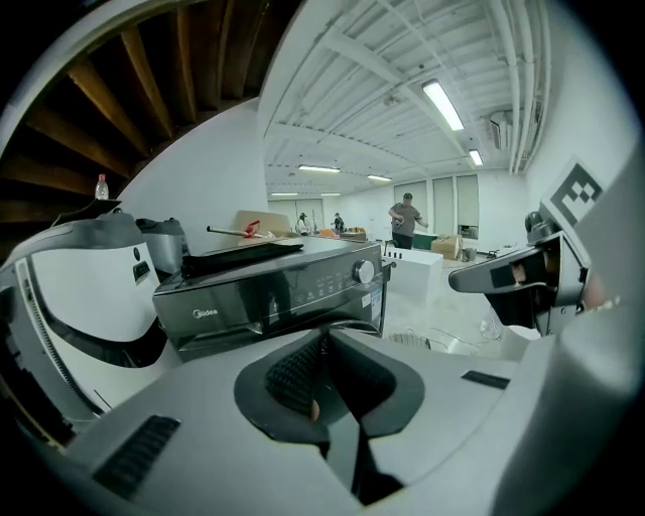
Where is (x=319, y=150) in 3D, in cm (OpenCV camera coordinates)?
(-8.8, -284.6, 369.7)

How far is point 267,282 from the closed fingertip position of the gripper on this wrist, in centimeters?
23.1

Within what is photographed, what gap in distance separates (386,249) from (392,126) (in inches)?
104.96

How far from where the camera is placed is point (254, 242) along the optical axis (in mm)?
960

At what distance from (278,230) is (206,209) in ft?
2.762

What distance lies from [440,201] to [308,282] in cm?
642.7

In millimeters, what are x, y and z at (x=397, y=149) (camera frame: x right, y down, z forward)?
(2147, -3059, 3668)

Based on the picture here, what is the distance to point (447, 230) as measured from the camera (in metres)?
4.561

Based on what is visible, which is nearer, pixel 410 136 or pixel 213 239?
pixel 213 239

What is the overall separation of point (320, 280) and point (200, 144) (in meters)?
2.033

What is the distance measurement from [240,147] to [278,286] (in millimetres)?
2048

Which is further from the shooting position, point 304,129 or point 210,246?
point 304,129

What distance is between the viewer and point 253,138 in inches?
62.69

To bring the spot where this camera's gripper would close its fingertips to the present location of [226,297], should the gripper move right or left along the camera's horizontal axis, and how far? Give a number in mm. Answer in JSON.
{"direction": "left", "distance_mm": 195}

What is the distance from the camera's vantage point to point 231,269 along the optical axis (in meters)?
0.331

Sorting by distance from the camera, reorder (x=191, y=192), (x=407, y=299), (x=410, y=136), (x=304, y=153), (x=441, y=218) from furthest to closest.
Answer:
1. (x=441, y=218)
2. (x=304, y=153)
3. (x=410, y=136)
4. (x=407, y=299)
5. (x=191, y=192)

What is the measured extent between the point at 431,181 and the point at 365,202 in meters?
2.843

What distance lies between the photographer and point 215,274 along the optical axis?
0.302m

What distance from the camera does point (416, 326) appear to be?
163.3 centimetres

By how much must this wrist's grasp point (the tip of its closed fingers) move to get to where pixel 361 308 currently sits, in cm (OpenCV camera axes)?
(11.5, 12.1, 36.5)

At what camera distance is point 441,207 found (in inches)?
182.90

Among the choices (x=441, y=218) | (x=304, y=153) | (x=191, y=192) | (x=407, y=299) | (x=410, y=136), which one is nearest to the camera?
(x=191, y=192)

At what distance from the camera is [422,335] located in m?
1.460

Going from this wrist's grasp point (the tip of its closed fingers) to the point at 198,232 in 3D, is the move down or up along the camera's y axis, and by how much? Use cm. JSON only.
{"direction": "up", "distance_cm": 29.7}

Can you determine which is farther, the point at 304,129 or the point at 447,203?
the point at 447,203

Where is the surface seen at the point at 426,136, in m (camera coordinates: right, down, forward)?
(2.502, -2.877, 2.730)

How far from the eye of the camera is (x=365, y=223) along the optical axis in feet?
21.361
